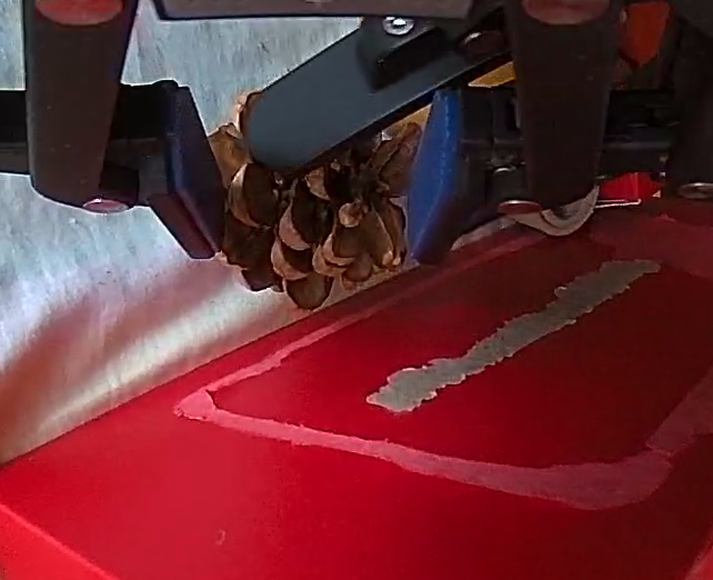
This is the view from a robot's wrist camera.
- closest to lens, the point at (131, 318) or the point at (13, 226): the point at (13, 226)
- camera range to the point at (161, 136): 9.6 centimetres
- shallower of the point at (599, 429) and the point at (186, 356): the point at (599, 429)
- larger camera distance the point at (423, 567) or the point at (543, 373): the point at (543, 373)
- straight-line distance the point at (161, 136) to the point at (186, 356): 10.6 centimetres
